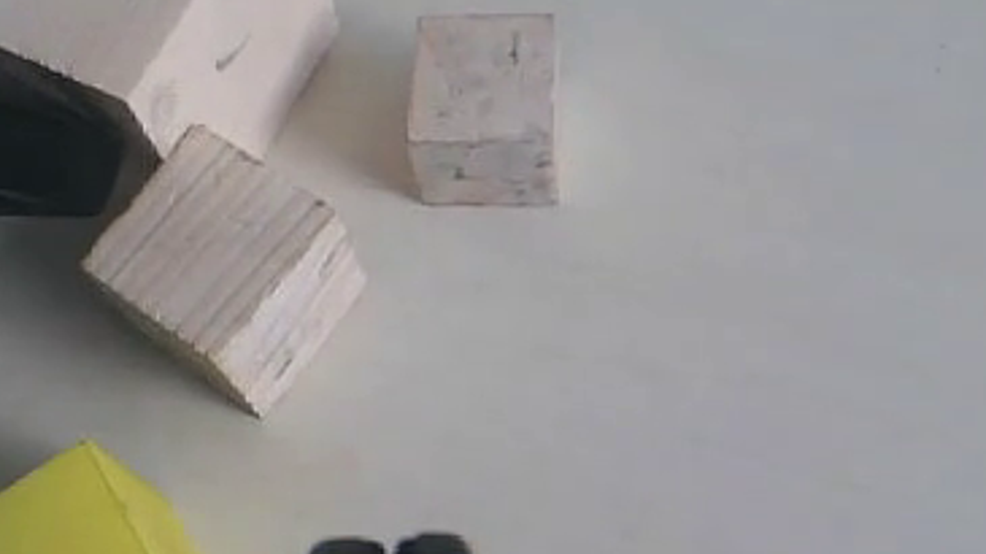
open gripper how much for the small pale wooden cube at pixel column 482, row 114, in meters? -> ~0.038 m
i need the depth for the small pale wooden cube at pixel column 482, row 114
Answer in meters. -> ~0.353 m
